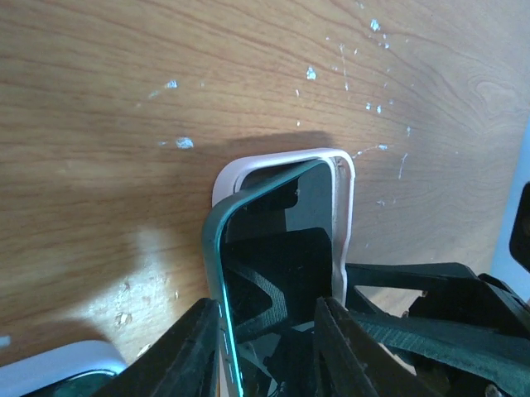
### Moving forward 10 centimeters along where it's aimed, does the hand stay short of the pale phone case at (344, 215)? Write 1 for yes and 0 for no.
0

### Lateral offset direction of the pale phone case at (344, 215) relative to the TCP: left or right?
right

